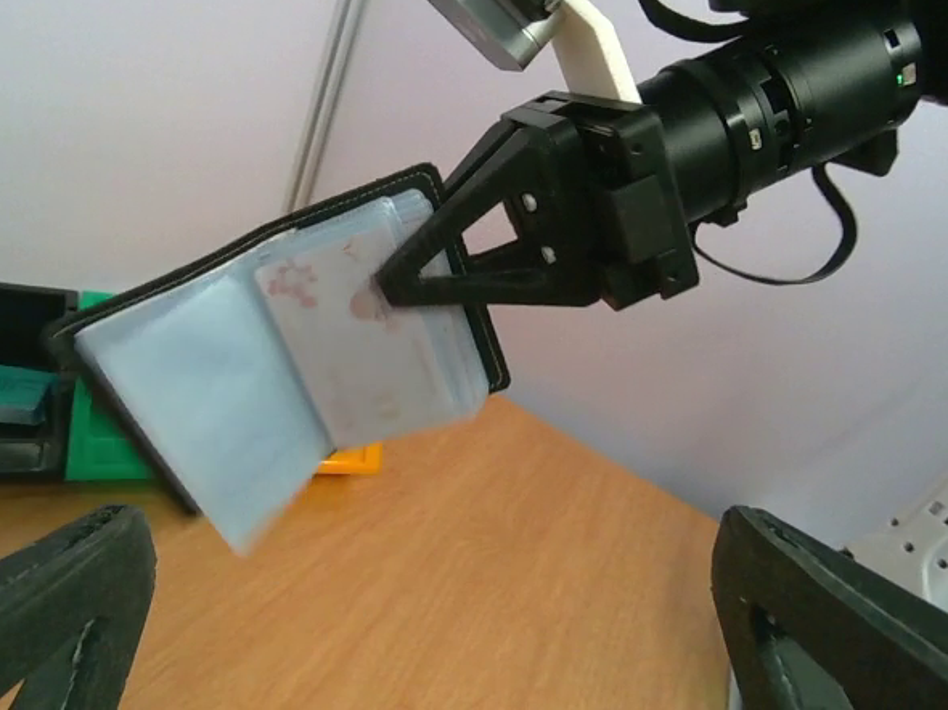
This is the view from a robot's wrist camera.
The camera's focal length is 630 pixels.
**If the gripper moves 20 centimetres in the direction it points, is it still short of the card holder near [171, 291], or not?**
No.

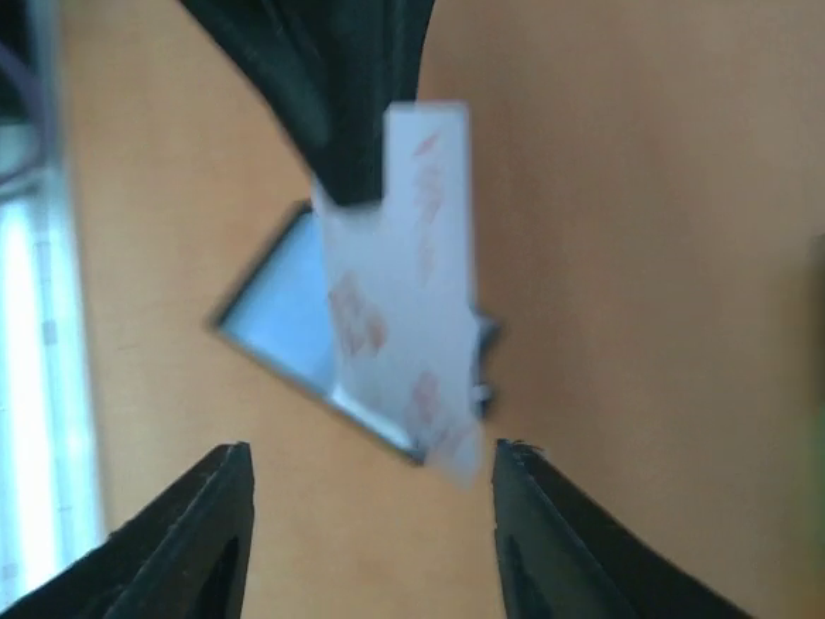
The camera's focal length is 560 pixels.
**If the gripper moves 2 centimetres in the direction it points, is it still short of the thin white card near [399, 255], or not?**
Yes.

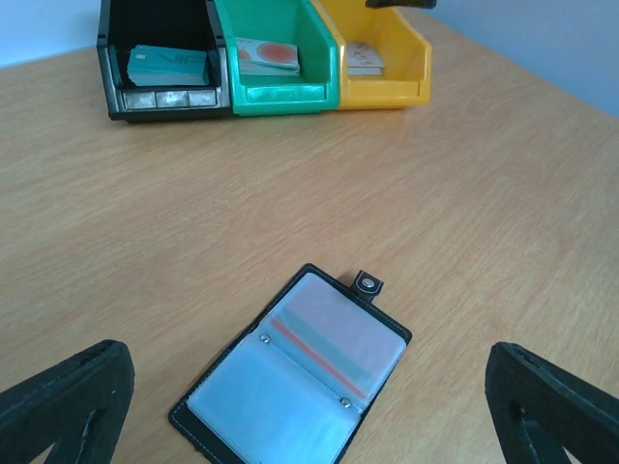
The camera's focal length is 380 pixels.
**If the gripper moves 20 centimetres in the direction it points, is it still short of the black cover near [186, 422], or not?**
No.

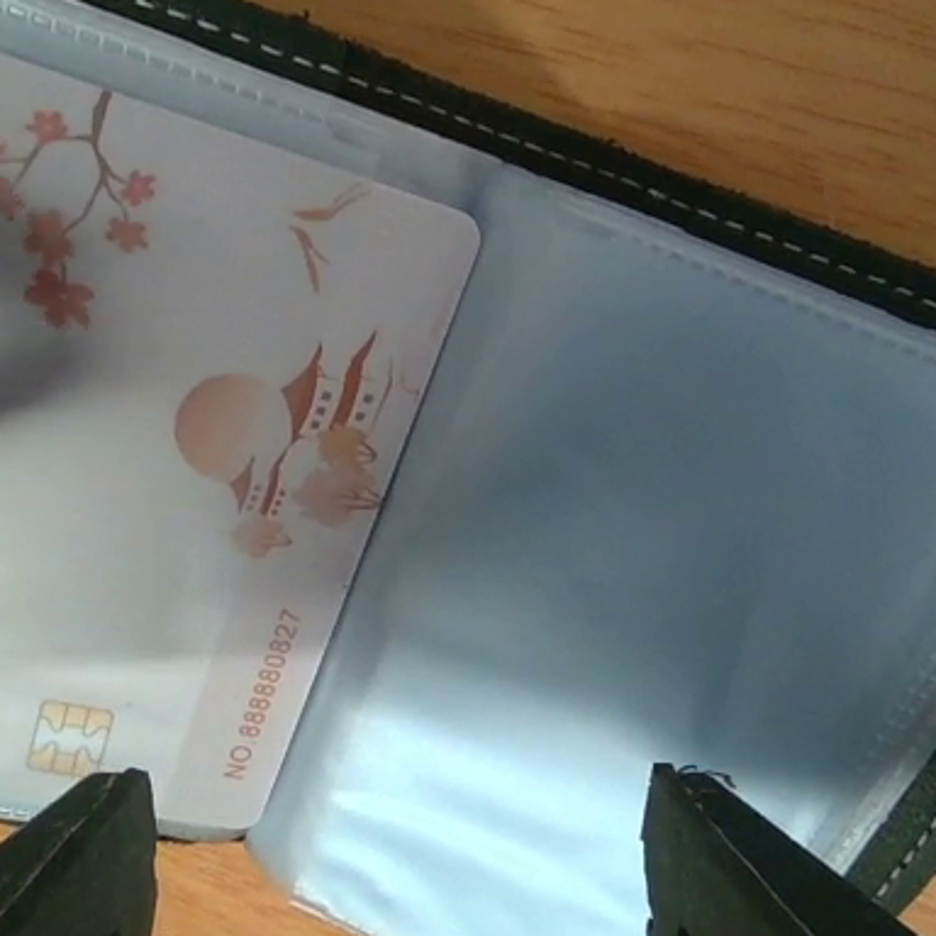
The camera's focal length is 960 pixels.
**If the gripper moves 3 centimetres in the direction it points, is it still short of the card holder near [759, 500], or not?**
No.

